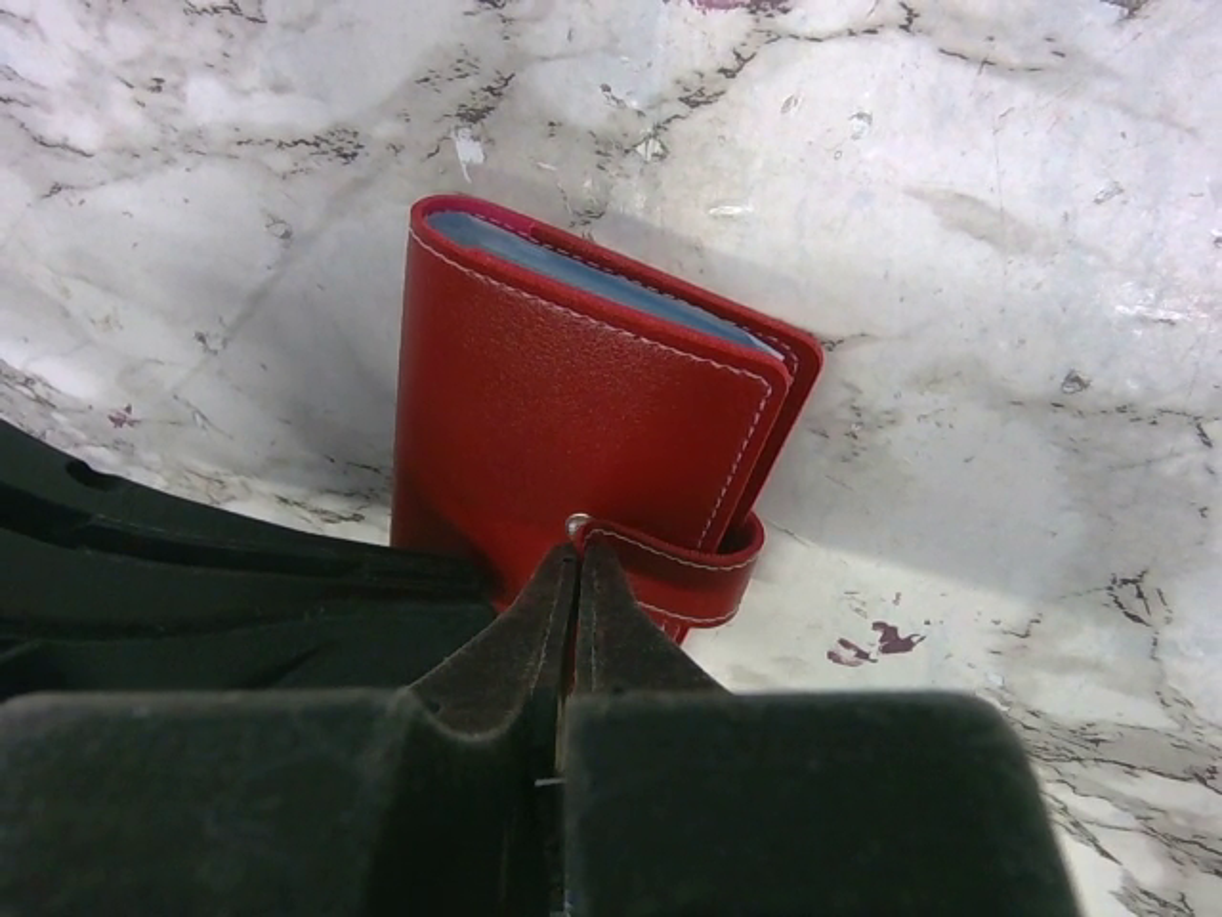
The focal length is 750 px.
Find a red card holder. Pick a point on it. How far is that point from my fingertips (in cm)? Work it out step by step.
Where the fingertips would meet: pixel (587, 562), depth ~ 14.9 cm
Red card holder: pixel (569, 411), depth ~ 13.5 cm
Forward = object depth - fingertip depth = 13.5 - 14.9 = -1.4 cm
Right of the fingertips ~ -0.3 cm
Down from the fingertips ~ -2.9 cm
Straight-line distance = sqrt(forward**2 + right**2 + down**2) = sqrt((-1.4)**2 + (-0.3)**2 + (-2.9)**2) = 3.2 cm
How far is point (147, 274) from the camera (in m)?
0.184
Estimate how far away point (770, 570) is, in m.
0.164
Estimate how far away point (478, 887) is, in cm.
5.4
